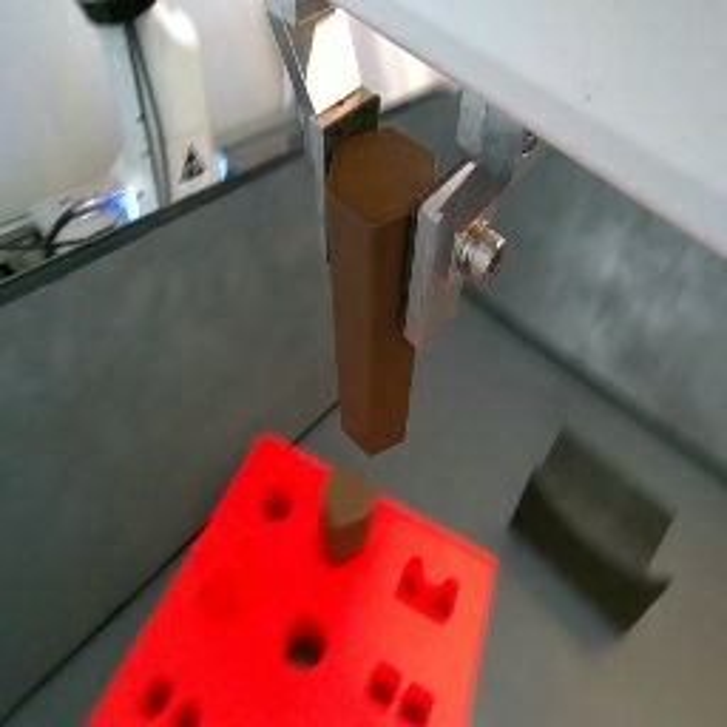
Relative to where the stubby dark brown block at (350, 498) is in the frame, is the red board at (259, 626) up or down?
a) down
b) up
a
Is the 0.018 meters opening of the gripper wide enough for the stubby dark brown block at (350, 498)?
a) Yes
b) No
b
